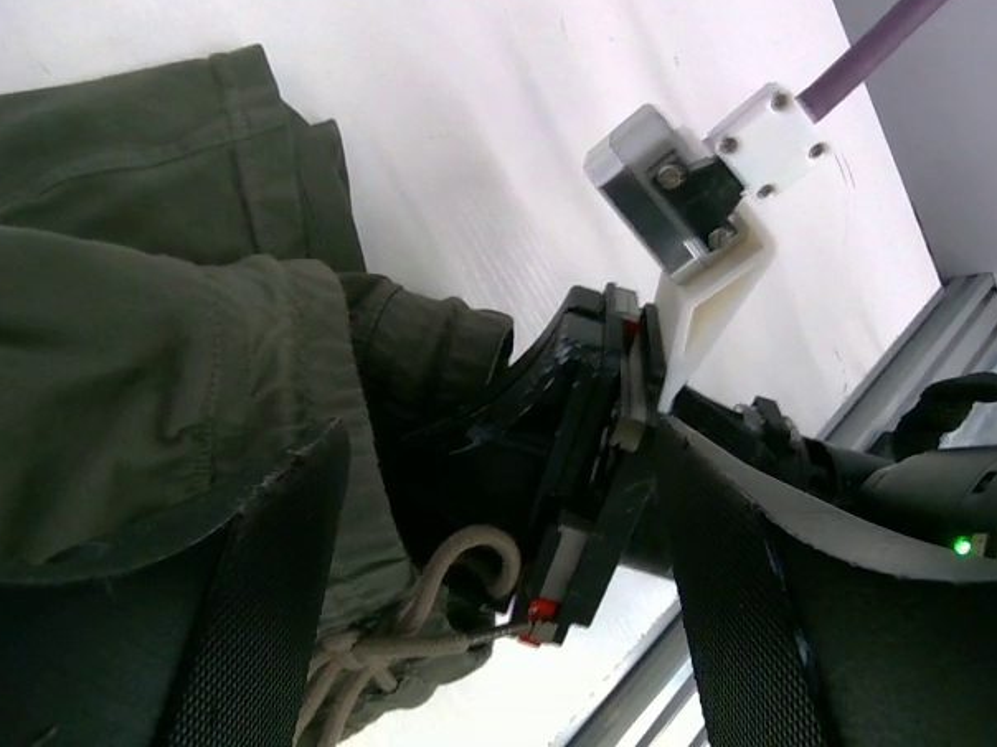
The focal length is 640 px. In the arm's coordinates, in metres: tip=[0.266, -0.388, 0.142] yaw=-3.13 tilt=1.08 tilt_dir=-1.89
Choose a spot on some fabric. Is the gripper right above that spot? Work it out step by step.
Fabric: at (165, 236)
Spot straight below the gripper: (399, 433)
Error right in the image: about -0.068 m
Error up in the image: about 0.068 m
Image right, in the arm's axes = (cos(yaw), sin(yaw)) = (cos(-3.13), sin(-3.13)) = (-1.000, -0.012)
Image up, in the arm's axes = (-sin(yaw), cos(yaw)) = (0.012, -1.000)
Move = error right * image right + error up * image up = -0.068 * (-1.000, -0.012) + 0.068 * (0.012, -1.000) = (0.069, -0.067) m
Target = tip + move = (0.266, -0.388) + (0.069, -0.067) = (0.335, -0.455) m
Length of the move = sqrt(0.069^2 + (-0.067)^2) = 0.096 m
Lined up (within 0.02 m)? 0.096 >= 0.02, so no
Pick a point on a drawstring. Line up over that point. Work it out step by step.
Drawstring: at (349, 652)
Spot straight below the gripper: (399, 433)
Error right in the image: about -0.018 m
Error up in the image: about -0.063 m
Image right, in the arm's axes = (cos(yaw), sin(yaw)) = (cos(-3.13), sin(-3.13)) = (-1.000, -0.012)
Image up, in the arm's axes = (-sin(yaw), cos(yaw)) = (0.012, -1.000)
Move = error right * image right + error up * image up = -0.018 * (-1.000, -0.012) + (-0.063) * (0.012, -1.000) = (0.017, 0.063) m
Target = tip + move = (0.266, -0.388) + (0.017, 0.063) = (0.283, -0.325) m
Length of the move = sqrt(0.017^2 + 0.063^2) = 0.065 m
Lined up before the move (within 0.02 m)? 0.065 >= 0.02, so no
